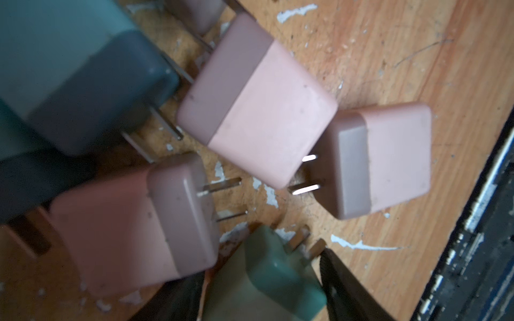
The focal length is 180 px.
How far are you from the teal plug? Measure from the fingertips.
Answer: 2.4 cm
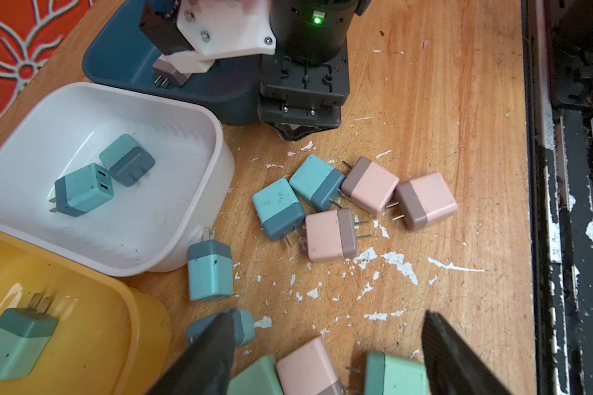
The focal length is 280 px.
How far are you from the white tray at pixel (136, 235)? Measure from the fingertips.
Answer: 29.7 cm
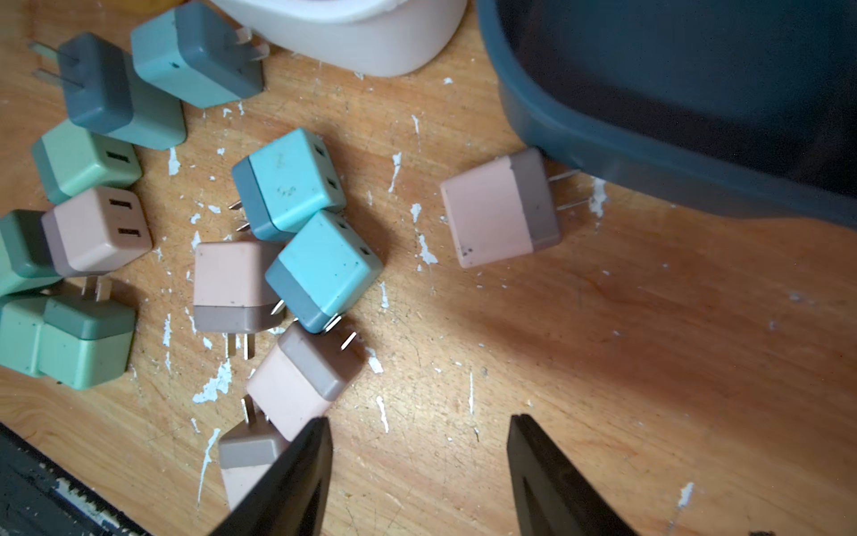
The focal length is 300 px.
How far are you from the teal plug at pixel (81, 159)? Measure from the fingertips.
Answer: 24.3 cm
